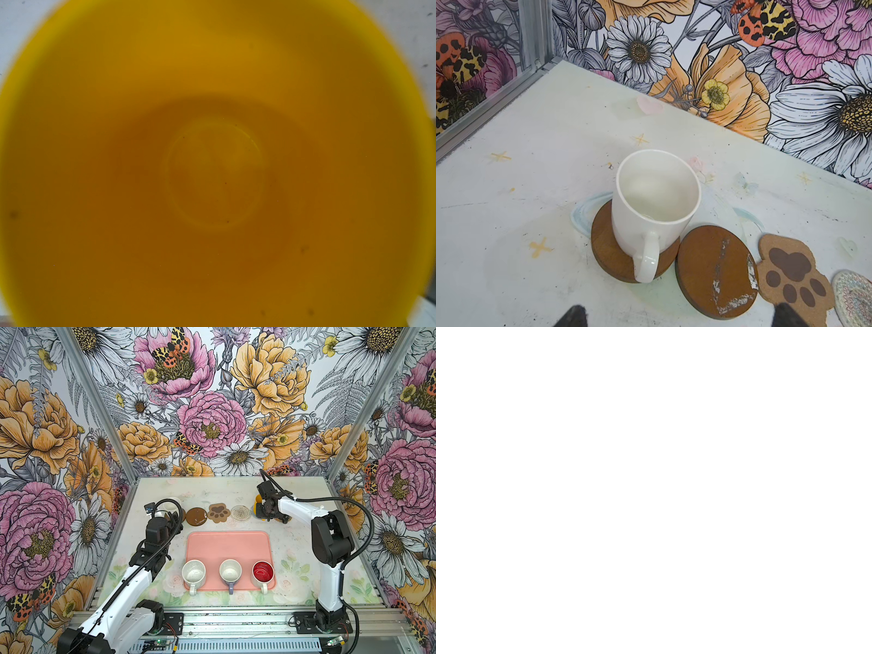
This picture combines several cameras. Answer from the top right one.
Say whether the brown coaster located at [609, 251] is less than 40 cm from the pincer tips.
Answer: Yes.
